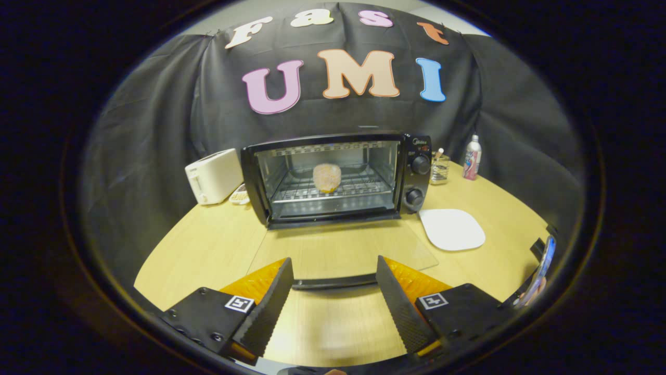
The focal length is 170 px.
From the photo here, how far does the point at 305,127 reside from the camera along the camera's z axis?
2.261 feet

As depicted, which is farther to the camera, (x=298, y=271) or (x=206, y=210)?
(x=206, y=210)

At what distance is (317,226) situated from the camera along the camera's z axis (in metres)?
0.35

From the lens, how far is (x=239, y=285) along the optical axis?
3.37 inches

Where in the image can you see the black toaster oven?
[338,177]

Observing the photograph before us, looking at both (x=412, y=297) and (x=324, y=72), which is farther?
(x=324, y=72)

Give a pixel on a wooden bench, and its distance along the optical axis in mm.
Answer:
(218,250), 266 mm

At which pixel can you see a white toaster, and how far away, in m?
[213, 176], 0.420 m

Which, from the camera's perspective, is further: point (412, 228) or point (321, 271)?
point (412, 228)

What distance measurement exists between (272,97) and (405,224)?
758mm

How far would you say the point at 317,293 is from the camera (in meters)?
0.20

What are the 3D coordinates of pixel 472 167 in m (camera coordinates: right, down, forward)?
(0.531, -0.121, 0.502)

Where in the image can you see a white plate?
[451, 229]

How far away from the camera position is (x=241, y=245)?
0.29 meters

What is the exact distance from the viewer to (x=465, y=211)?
13.71 inches

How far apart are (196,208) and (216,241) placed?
0.890 ft

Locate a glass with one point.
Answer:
[439, 167]

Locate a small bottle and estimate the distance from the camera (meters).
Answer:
(472,157), 0.489 meters

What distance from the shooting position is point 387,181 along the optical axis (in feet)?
1.14

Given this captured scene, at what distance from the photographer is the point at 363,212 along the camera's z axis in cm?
32.3

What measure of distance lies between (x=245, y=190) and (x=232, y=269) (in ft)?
1.11

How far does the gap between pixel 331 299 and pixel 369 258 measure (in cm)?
10.1

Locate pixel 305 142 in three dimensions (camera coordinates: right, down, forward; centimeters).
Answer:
(-4.8, -9.0, 24.7)
